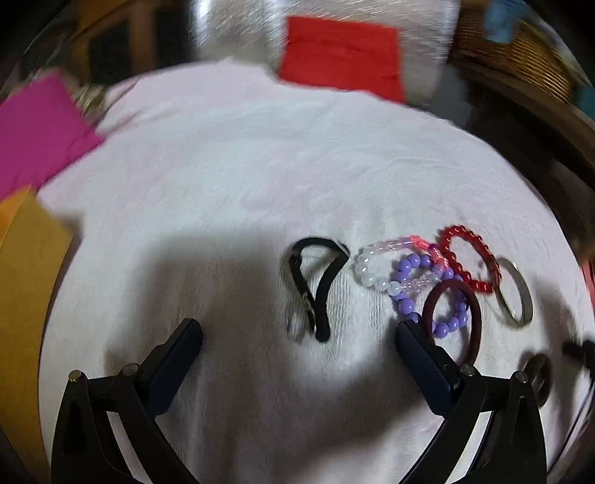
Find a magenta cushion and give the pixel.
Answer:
(34,130)

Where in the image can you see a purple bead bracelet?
[405, 275]

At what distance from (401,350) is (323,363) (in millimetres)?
38

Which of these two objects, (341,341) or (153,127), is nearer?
(341,341)

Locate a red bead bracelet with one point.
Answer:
[469,257]

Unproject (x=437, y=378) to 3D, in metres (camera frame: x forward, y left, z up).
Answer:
(0.063, -0.051, -0.044)

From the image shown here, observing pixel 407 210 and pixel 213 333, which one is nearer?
pixel 213 333

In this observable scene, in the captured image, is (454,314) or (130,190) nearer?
(454,314)

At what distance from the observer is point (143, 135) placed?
252 millimetres

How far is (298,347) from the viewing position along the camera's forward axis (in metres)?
0.097

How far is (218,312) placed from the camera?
0.344 feet

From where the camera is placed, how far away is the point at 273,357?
94 mm

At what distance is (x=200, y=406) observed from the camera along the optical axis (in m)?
0.077

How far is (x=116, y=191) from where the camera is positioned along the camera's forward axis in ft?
0.530

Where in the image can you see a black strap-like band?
(320, 283)

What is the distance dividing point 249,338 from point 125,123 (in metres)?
0.518

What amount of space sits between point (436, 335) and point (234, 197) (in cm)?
15.6

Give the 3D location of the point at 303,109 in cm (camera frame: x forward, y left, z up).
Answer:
(29.8, -1.0, 22.4)

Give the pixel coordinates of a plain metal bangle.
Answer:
[517,298]

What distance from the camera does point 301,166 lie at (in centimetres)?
18.4

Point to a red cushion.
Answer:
[342,52]

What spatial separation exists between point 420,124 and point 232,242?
0.408 meters

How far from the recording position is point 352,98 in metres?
0.376
